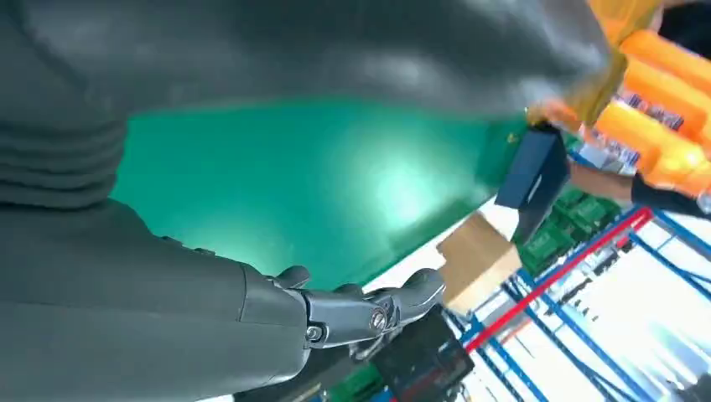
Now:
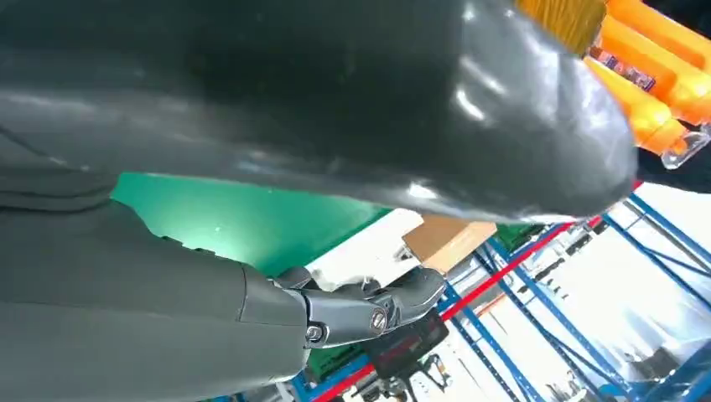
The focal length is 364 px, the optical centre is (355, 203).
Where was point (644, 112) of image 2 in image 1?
[674, 153]
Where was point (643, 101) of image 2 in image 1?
[672, 141]
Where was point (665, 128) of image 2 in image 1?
[699, 169]
